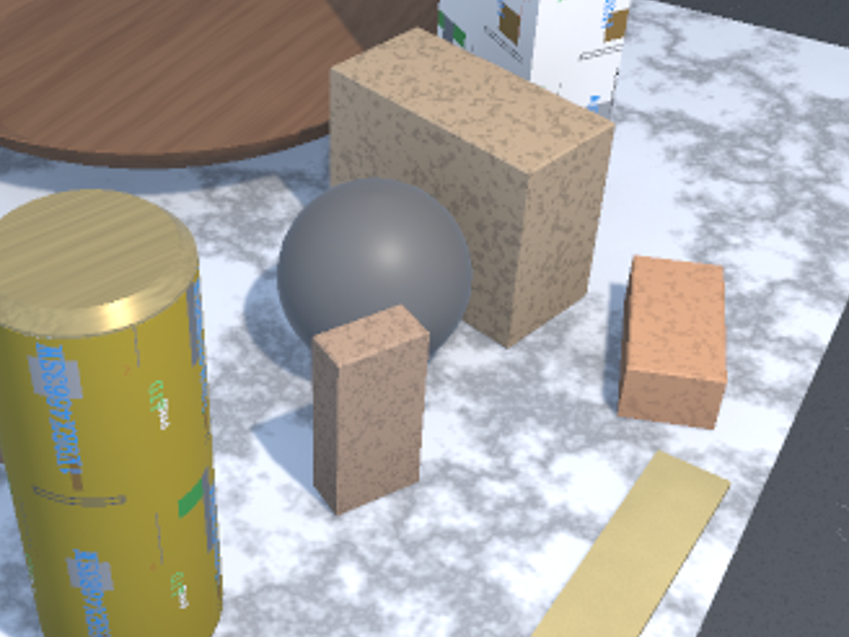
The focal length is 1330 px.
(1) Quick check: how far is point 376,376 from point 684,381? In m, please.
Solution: 0.114 metres
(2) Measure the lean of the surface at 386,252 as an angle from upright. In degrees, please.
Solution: 51°
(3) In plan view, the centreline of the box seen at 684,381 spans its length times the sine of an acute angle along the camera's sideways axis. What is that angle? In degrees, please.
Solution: 6°
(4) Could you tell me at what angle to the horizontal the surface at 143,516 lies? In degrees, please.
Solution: 90°
